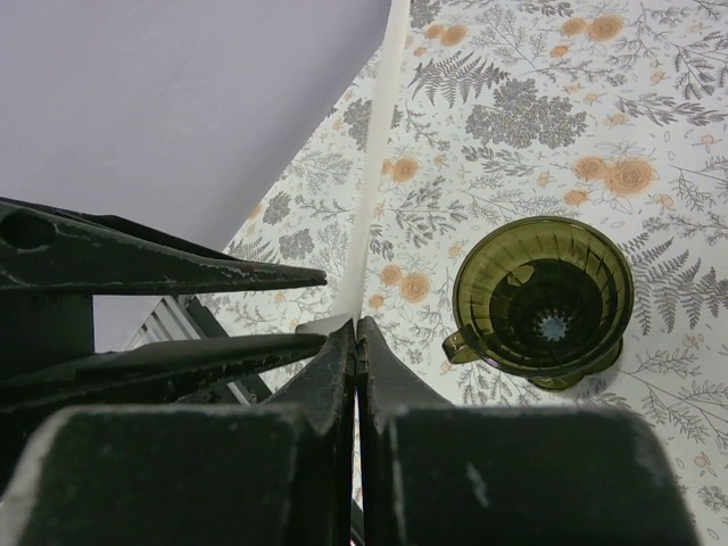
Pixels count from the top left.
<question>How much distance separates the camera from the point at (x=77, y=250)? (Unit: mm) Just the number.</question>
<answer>103</answer>
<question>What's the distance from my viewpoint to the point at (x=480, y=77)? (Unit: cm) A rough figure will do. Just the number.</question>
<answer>63</answer>
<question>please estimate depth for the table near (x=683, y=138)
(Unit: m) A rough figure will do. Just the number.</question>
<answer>0.46</answer>
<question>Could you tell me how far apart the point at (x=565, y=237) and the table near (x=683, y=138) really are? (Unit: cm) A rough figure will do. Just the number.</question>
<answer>29</answer>
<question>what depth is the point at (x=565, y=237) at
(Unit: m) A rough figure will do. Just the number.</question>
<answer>0.29</answer>
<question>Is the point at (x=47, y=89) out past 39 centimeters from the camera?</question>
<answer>Yep.</answer>
